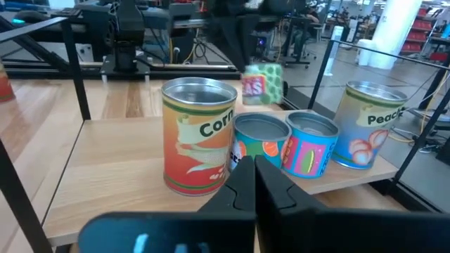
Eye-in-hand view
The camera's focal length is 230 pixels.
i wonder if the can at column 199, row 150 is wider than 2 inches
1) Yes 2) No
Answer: 1
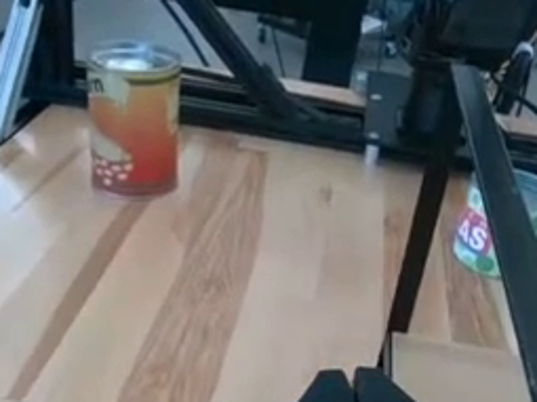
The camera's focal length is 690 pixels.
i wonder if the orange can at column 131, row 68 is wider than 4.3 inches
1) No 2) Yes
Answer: 1
